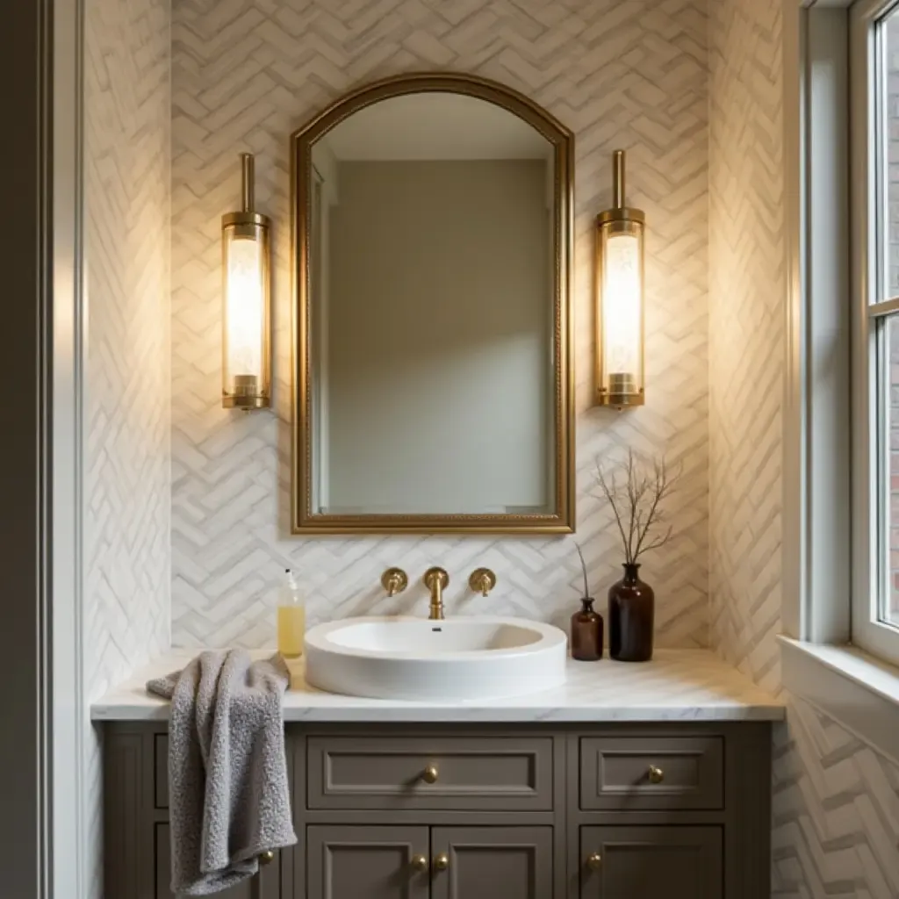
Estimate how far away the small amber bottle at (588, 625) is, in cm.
197.9
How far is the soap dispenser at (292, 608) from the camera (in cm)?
198.4
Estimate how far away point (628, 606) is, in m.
1.965
